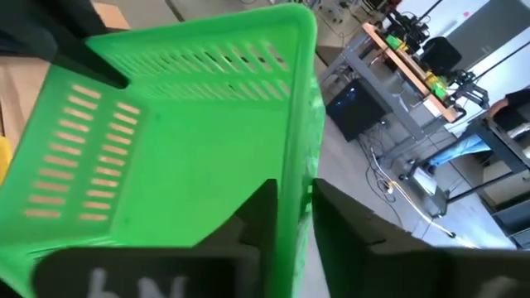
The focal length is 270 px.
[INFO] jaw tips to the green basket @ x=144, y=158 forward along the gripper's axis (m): 0.085
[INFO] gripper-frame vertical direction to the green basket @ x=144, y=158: down
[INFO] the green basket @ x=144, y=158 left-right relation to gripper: left
